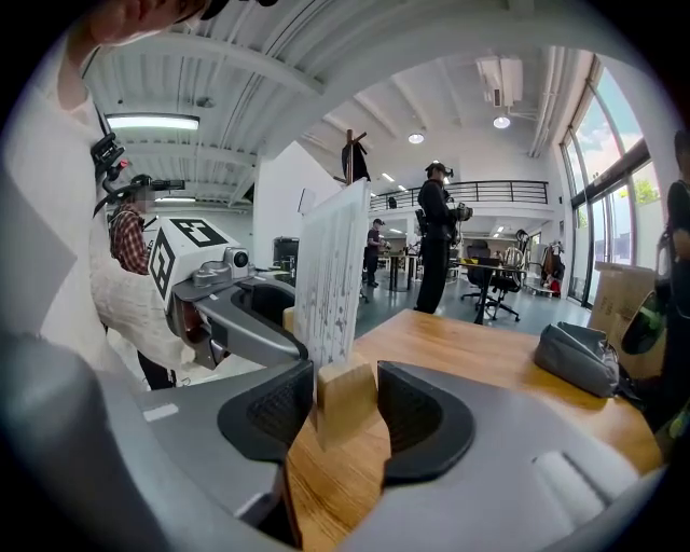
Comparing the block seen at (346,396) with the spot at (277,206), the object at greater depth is the spot at (277,206).
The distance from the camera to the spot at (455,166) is 4.41 metres.
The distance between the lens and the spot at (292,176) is 2.85 metres.
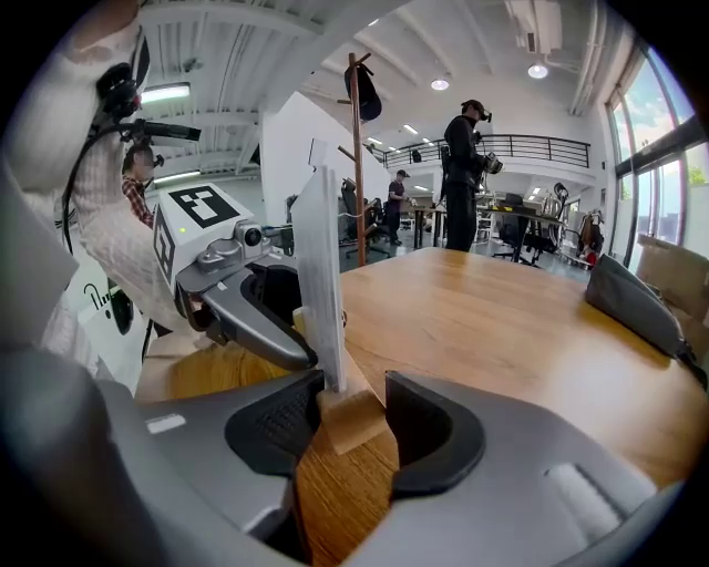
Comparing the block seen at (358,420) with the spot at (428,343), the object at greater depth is the spot at (428,343).
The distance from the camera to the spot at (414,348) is 0.18 metres.
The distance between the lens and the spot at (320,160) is 2.11 metres.
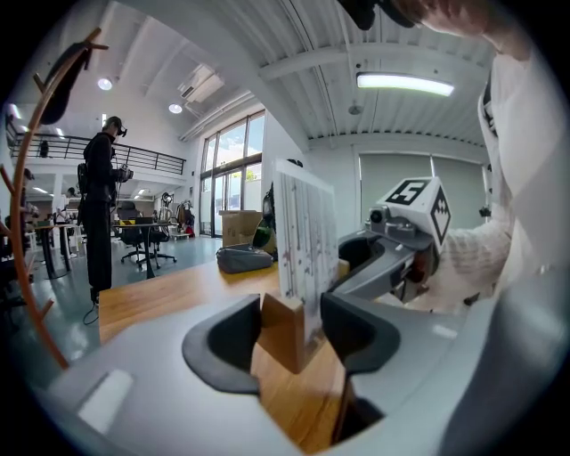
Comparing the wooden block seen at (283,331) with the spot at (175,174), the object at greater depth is the spot at (175,174).
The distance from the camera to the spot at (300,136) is 2.39 metres.
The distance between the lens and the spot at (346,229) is 2.69 metres.
